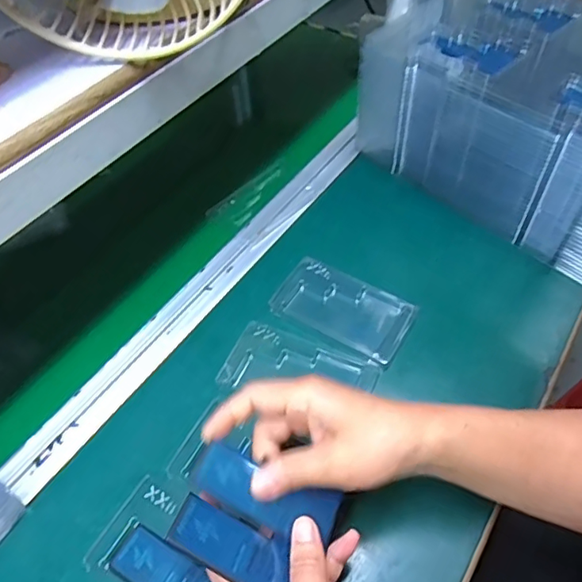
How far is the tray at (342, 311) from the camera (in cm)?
49.8
